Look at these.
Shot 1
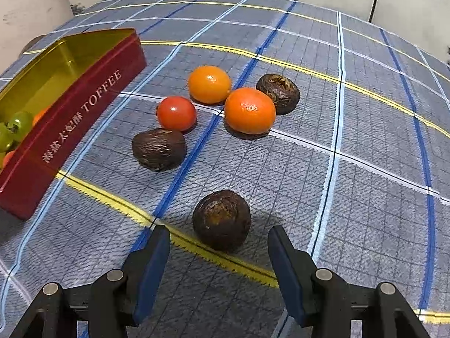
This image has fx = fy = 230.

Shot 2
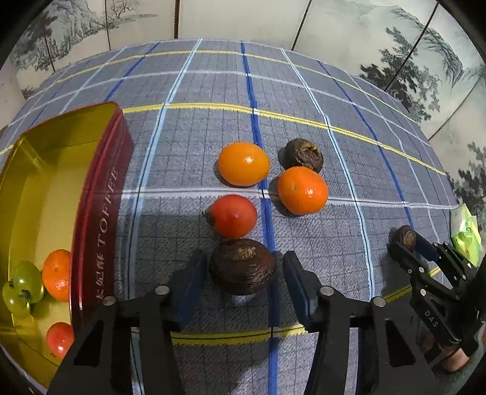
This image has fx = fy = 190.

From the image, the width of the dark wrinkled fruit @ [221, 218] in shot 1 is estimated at 1.3 inches.
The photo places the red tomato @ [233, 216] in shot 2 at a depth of 4.5 inches.
